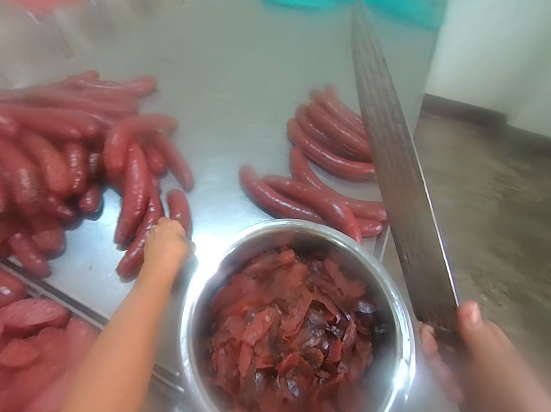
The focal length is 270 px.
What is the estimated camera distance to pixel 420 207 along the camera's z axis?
21.9cm

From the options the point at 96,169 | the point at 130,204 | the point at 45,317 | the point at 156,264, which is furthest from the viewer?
the point at 96,169

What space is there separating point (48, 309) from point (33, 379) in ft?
0.32

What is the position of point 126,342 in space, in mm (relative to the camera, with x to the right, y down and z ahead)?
(-156, 144, 280)

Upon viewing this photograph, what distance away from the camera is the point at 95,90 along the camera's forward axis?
0.65 m

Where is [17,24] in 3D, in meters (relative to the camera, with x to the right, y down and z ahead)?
(-1.303, -0.923, 1.352)

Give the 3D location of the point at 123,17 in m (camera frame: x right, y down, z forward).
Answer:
(-1.129, -1.407, 1.991)

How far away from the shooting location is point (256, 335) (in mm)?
338

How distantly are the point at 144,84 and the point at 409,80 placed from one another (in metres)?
1.04

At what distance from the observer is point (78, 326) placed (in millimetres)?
413

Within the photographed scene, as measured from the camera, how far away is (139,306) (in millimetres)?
315

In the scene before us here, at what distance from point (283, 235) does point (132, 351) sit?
10.64 inches

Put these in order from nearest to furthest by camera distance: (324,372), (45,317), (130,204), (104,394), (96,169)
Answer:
1. (104,394)
2. (324,372)
3. (45,317)
4. (130,204)
5. (96,169)

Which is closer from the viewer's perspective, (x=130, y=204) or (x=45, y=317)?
(x=45, y=317)

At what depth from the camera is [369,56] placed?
204 mm

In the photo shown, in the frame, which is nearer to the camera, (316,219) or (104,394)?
(104,394)

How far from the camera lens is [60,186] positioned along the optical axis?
47.5cm

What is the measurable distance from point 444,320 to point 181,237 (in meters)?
0.36

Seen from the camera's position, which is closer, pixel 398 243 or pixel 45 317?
pixel 398 243

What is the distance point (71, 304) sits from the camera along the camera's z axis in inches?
17.04

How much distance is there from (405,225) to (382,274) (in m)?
0.18

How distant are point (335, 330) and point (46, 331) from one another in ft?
1.37

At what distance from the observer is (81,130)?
1.725ft
